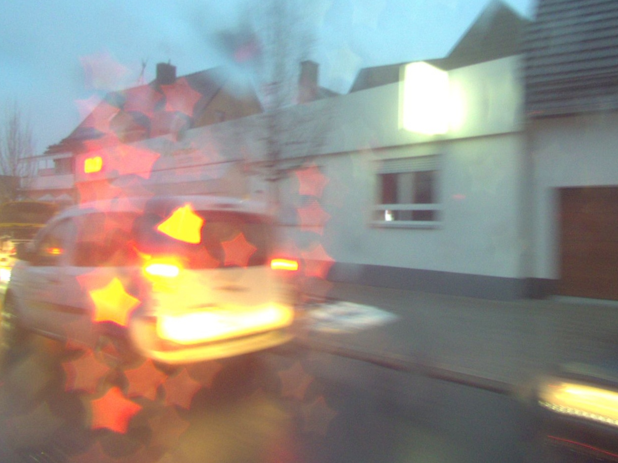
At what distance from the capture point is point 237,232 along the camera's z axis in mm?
5024

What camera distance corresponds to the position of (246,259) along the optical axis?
4.90 metres

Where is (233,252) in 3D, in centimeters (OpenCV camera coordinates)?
(-74, 20, 498)

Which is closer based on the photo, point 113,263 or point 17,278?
point 113,263

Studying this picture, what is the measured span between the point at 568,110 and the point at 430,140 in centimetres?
283

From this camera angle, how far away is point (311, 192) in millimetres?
13650

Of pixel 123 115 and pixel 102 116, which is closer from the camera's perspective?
pixel 123 115

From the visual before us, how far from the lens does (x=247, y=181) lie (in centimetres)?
1566

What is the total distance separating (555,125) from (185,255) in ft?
25.7

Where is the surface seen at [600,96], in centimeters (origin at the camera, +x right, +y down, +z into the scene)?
(520, -234, 846)

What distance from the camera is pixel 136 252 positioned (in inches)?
194

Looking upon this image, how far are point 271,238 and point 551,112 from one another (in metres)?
6.81

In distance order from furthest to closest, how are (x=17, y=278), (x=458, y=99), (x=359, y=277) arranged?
(x=359, y=277), (x=458, y=99), (x=17, y=278)

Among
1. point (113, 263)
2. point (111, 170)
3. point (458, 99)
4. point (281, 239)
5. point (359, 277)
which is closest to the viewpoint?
point (113, 263)

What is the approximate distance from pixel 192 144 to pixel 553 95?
1262cm

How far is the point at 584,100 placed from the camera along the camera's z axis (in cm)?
852

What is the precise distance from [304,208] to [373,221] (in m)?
2.58

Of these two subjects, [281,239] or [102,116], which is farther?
[102,116]

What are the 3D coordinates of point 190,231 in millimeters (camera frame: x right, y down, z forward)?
(-1013, -8, 4307)

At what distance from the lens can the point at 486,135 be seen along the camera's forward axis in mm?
9793

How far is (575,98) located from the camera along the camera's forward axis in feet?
28.6

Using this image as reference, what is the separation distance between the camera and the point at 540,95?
30.3 ft

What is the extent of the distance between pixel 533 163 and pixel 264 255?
660 centimetres
